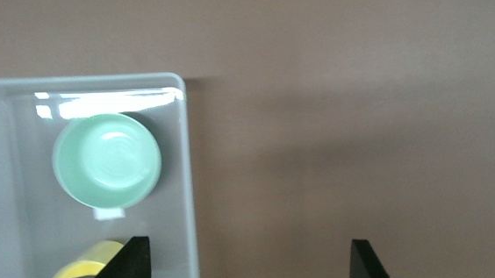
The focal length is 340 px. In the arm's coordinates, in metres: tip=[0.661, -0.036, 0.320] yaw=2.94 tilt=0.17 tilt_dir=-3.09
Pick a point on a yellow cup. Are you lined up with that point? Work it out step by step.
Yellow cup: at (91, 261)
Where the gripper would land: (228, 164)
Error right in the image: about -0.160 m
Error up in the image: about -0.093 m
Image right, in the arm's axes = (cos(yaw), sin(yaw)) = (cos(2.94), sin(2.94)) = (-0.980, 0.200)
Image up, in the arm's axes = (-sin(yaw), cos(yaw)) = (-0.200, -0.980)
Move = error right * image right + error up * image up = -0.160 * (-0.980, 0.200) + (-0.093) * (-0.200, -0.980) = (0.175, 0.059) m
New position = tip + move = (0.661, -0.036) + (0.175, 0.059) = (0.836, 0.023) m
Length of the move = sqrt(0.175^2 + 0.059^2) = 0.185 m
Lined up (within 0.02 m)? 0.185 >= 0.02, so no
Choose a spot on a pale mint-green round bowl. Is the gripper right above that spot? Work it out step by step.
Pale mint-green round bowl: at (107, 155)
Where the gripper would land: (228, 164)
Error right in the image: about -0.160 m
Error up in the image: about 0.019 m
Image right, in the arm's axes = (cos(yaw), sin(yaw)) = (cos(2.94), sin(2.94)) = (-0.980, 0.200)
Image up, in the arm's axes = (-sin(yaw), cos(yaw)) = (-0.200, -0.980)
Move = error right * image right + error up * image up = -0.160 * (-0.980, 0.200) + 0.019 * (-0.200, -0.980) = (0.153, -0.051) m
New position = tip + move = (0.661, -0.036) + (0.153, -0.051) = (0.814, -0.087) m
Length of the move = sqrt(0.153^2 + (-0.051)^2) = 0.161 m
Lined up (within 0.02 m)? 0.161 >= 0.02, so no
